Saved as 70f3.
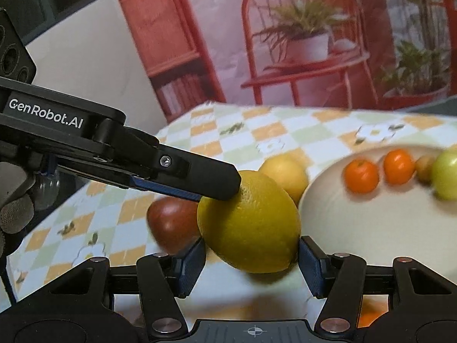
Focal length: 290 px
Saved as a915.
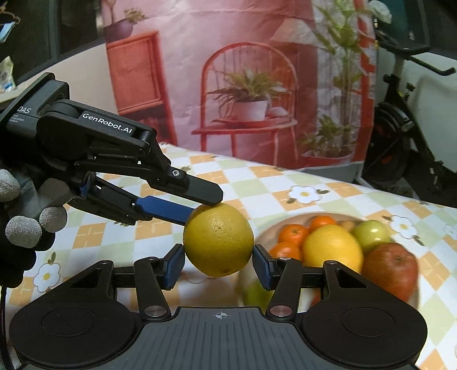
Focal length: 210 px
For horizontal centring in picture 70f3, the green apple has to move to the left.
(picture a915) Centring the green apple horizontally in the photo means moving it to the left.
